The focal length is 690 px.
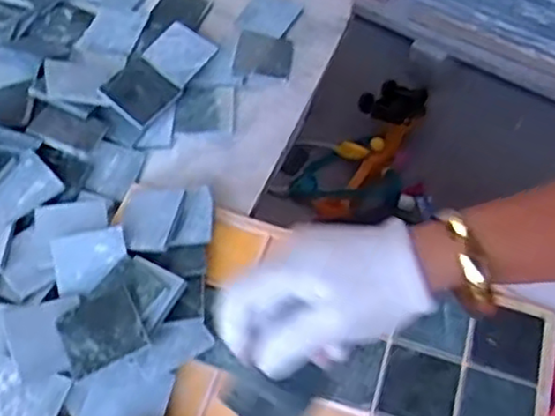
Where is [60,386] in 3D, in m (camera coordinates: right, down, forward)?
(-0.133, 0.109, 0.438)

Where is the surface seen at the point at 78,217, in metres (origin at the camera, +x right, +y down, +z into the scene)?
(-0.143, 0.006, 0.506)

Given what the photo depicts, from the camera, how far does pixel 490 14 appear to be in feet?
3.897

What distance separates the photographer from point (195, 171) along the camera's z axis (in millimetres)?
544

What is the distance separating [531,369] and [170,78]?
1.170 feet

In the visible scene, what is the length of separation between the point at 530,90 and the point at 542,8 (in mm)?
145

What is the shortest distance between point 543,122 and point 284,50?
733mm

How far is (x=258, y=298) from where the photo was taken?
0.375m

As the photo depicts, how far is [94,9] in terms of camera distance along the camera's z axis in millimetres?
649

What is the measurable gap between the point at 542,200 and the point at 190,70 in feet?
1.032

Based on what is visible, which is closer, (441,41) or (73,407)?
(73,407)

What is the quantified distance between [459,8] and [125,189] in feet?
2.888

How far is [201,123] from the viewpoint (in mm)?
573

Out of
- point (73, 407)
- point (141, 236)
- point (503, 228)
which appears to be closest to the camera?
point (503, 228)

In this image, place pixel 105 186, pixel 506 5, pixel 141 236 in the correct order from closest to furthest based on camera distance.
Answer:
pixel 141 236 → pixel 105 186 → pixel 506 5

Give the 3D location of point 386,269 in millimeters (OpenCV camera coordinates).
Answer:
(57, 32, 361)

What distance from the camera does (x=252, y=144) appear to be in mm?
562

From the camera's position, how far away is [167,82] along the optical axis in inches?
22.59

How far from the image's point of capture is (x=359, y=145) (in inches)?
45.20

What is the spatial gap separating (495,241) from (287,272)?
0.116m

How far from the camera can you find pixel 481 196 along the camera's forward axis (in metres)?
1.134

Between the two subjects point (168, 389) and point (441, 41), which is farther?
point (441, 41)

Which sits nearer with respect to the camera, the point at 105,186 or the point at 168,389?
the point at 168,389
